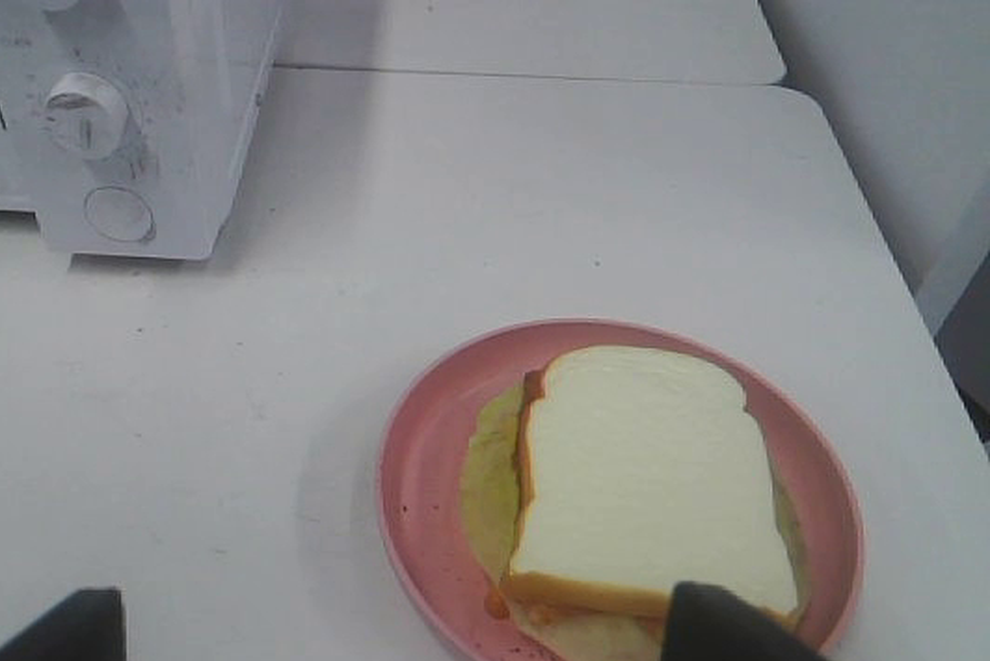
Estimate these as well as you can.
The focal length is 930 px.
Prompt: Test: the round button at (120, 215) width greater than 2 cm? (Y/N)
Response: Y

Prompt: Kindly provide the distance between the plate at (425, 442) and the microwave oven at (99, 116).
Response: 21.8 cm

